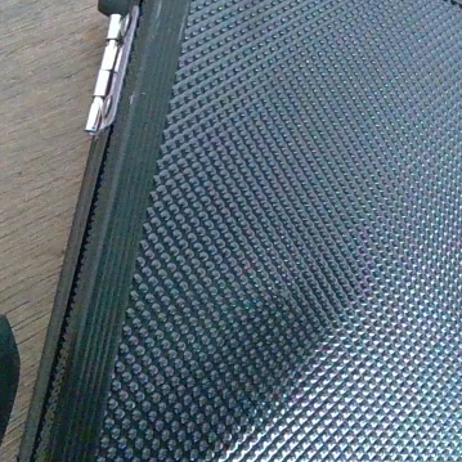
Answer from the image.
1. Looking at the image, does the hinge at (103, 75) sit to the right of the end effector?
nope
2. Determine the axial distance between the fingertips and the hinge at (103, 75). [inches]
2.0 in
